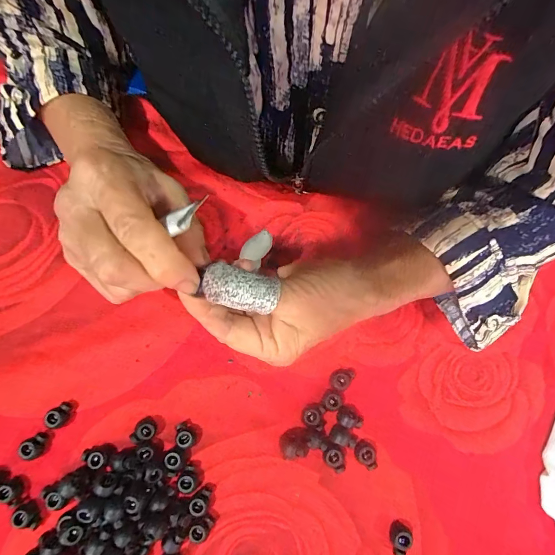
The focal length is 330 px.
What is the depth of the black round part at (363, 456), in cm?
24.8
